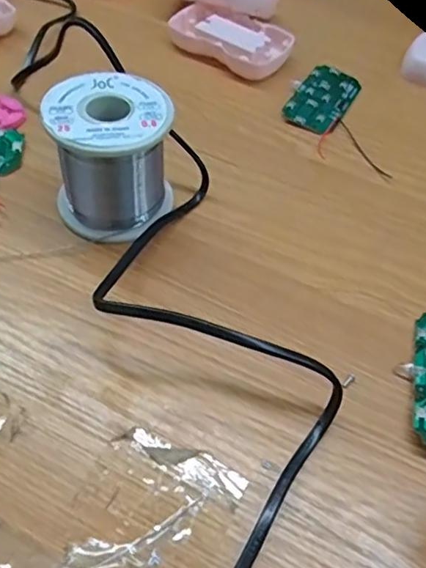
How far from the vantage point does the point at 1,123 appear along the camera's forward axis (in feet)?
1.20

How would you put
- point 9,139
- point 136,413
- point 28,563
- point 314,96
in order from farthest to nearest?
point 314,96, point 9,139, point 136,413, point 28,563

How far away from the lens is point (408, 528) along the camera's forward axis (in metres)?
0.23

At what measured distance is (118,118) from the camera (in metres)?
0.28

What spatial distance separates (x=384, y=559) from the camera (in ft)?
0.73

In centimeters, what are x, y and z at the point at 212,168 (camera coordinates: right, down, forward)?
(0.0, -7.0, 35.1)

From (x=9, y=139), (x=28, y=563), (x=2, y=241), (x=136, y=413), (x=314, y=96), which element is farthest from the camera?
(x=314, y=96)

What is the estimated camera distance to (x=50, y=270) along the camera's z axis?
299 mm

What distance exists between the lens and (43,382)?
260mm

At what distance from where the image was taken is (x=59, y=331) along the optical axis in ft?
0.91

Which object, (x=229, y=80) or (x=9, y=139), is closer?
(x=9, y=139)

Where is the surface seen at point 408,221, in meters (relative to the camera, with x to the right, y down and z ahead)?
(0.113, -0.036, 0.334)

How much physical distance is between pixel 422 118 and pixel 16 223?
10.78 inches

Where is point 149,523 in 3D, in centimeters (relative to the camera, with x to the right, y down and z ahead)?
(-2.4, 9.1, 22.6)

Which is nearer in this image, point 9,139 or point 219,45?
point 9,139

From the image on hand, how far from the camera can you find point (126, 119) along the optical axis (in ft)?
0.91

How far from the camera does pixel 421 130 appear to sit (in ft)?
1.26

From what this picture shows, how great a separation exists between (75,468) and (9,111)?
24.0cm

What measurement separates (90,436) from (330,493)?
101 mm

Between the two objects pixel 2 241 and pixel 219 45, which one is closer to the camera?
pixel 2 241

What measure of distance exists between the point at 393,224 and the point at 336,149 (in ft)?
0.23

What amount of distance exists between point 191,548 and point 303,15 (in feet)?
1.38

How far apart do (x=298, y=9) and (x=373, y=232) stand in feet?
0.84
